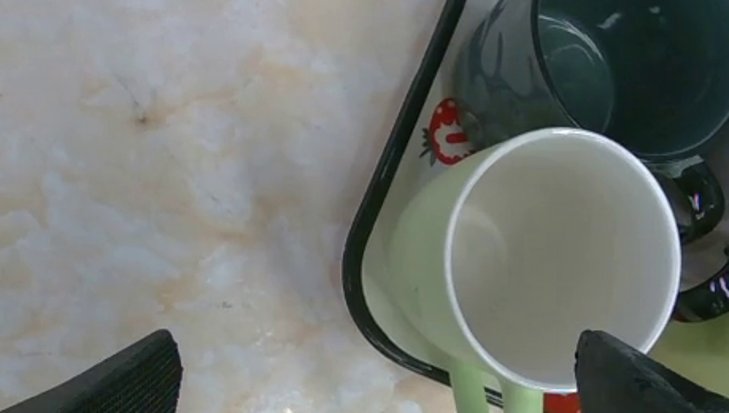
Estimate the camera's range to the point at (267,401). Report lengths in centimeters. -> 28.4 cm
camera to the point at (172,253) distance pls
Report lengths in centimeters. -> 28.1 cm
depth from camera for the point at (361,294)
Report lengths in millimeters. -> 298 mm
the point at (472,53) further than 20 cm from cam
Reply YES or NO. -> YES
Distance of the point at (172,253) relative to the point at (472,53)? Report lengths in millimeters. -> 151 mm
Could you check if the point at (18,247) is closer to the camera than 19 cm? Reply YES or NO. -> NO
